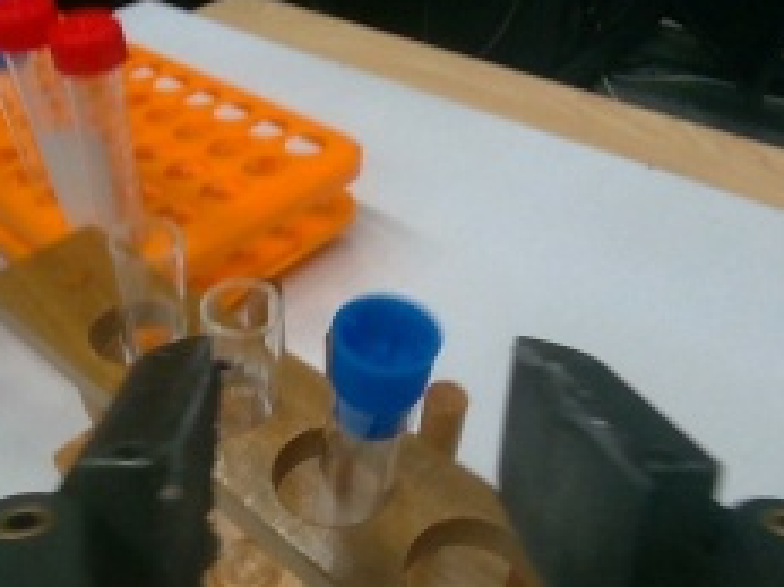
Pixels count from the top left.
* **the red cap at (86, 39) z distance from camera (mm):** 198
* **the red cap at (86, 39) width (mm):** 19
